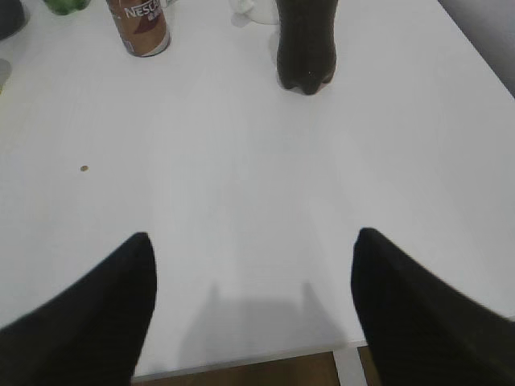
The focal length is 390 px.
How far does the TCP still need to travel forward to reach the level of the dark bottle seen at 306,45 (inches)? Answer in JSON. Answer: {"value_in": 9.7}
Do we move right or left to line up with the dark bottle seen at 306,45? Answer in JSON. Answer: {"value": "right"}
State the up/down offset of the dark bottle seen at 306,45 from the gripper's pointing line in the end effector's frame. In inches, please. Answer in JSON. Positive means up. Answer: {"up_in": 1.5}
